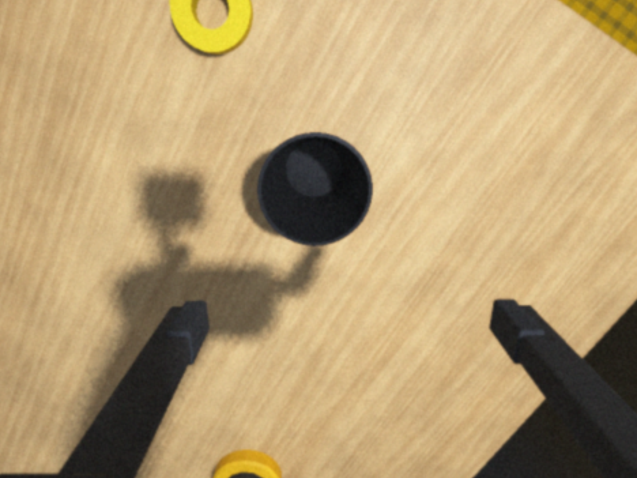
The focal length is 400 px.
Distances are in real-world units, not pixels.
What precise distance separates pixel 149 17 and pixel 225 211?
0.608ft

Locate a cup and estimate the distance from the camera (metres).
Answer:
(315, 188), 0.402 metres

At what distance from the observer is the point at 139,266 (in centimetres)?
43.0

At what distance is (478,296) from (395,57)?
26.5cm

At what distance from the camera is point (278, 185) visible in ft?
1.169

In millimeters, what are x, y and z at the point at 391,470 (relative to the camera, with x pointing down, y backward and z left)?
(307, -532, -96)

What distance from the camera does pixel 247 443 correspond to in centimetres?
51.3

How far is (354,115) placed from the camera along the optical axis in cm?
38.4

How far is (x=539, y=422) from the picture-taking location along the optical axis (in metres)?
0.634

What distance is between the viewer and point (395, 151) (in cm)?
39.6

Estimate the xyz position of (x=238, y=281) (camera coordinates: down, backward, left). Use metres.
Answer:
(0.046, -0.438, 0.088)

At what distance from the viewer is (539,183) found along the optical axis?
1.343 feet

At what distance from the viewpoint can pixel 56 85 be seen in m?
0.370
